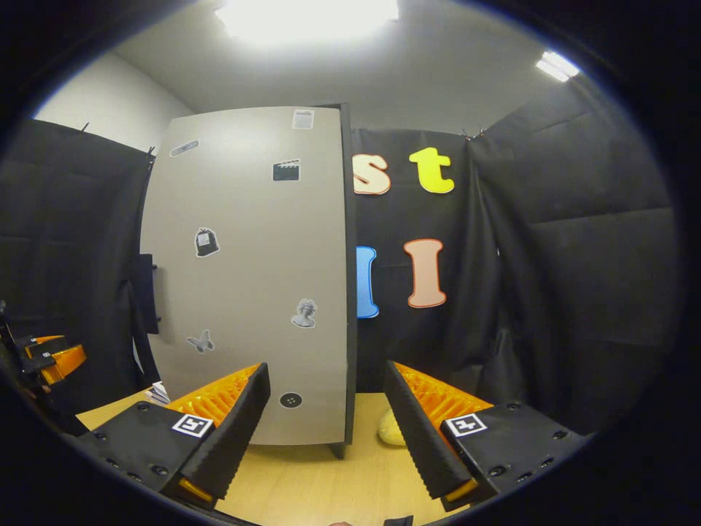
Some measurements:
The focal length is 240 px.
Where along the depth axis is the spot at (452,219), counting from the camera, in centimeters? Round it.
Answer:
90 centimeters
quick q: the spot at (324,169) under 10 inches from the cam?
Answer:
no
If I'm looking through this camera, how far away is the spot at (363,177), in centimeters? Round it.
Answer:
91 centimeters
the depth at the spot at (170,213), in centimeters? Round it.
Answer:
30 centimeters
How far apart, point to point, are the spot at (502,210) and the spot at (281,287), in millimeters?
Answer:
872 millimeters
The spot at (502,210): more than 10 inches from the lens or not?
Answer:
yes
